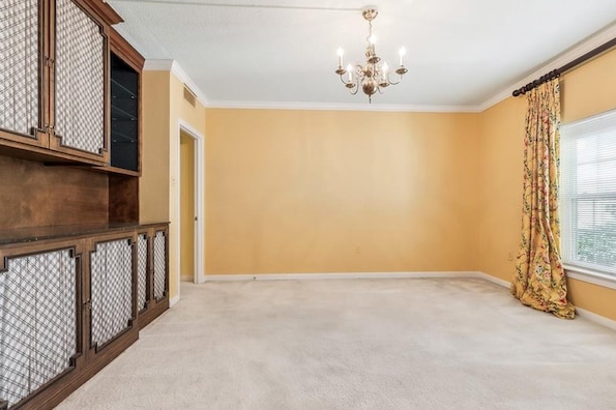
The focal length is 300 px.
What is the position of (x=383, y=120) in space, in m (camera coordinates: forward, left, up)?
(4.78, -1.20, 1.34)

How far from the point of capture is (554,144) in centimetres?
329

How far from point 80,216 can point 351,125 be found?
12.0ft

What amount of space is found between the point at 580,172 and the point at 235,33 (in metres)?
3.78

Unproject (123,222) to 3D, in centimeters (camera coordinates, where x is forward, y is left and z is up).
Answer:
(301, 183, -17)

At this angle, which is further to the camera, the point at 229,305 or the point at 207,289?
the point at 207,289

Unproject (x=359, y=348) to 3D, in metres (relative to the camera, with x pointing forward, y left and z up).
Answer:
(2.43, -0.42, -1.16)

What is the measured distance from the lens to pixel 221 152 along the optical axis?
462 centimetres

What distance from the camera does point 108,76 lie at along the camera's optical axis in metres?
2.53

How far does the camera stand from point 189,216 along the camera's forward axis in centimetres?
455

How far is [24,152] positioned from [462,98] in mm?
4988

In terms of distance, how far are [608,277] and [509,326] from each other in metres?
1.01

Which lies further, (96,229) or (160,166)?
(160,166)

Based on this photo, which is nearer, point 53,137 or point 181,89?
point 53,137

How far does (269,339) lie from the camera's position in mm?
2606

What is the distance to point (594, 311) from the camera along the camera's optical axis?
2.94m

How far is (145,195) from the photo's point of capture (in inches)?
131

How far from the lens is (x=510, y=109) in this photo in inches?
161

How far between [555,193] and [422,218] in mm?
1797

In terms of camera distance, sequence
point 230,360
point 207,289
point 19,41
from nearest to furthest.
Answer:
point 19,41 → point 230,360 → point 207,289

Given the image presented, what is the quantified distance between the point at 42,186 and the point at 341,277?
3.71 metres

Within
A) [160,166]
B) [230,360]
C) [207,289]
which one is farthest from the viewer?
[207,289]

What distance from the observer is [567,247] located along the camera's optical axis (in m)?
3.30
